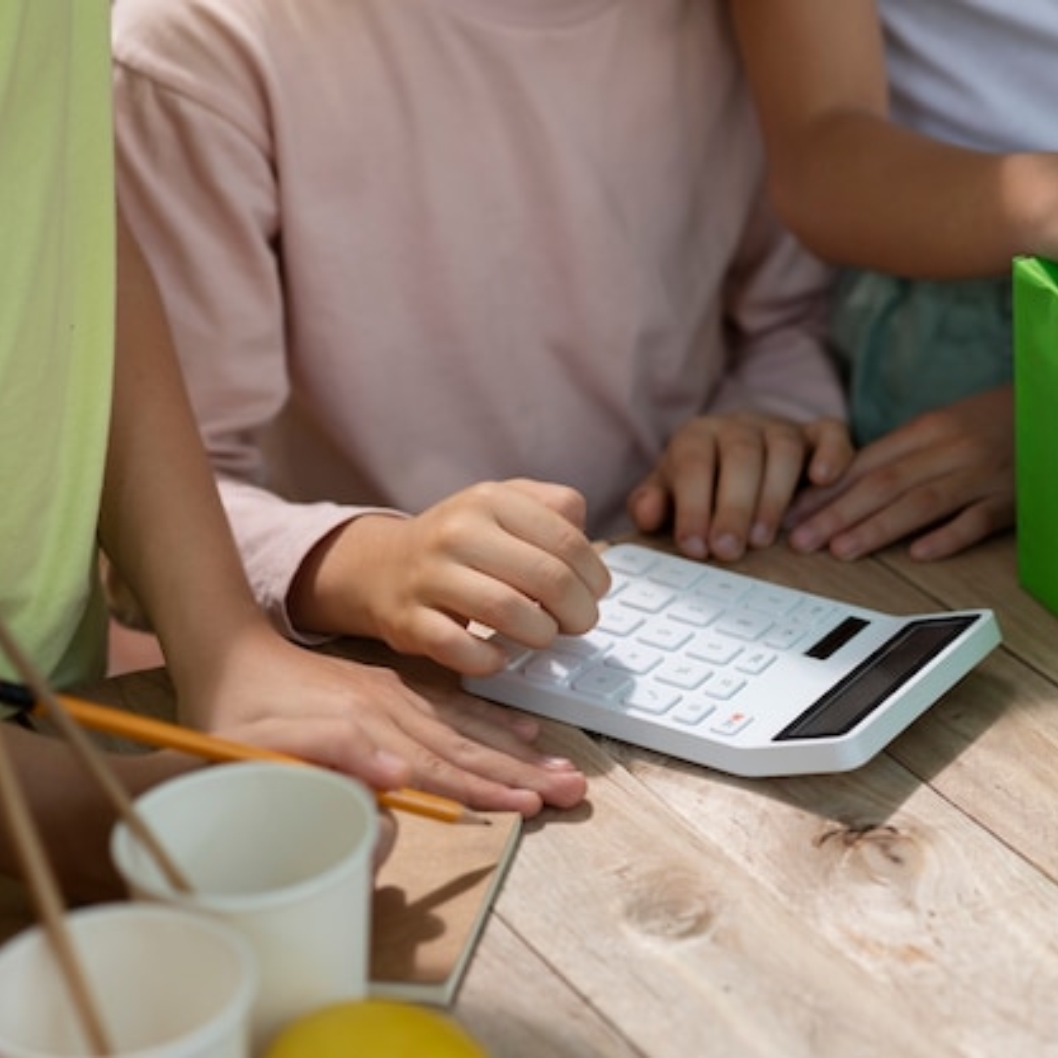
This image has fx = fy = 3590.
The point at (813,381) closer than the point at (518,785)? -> no
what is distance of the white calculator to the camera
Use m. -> approximately 1.4 m
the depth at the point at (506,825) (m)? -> approximately 1.3 m
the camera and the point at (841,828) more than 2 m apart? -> no
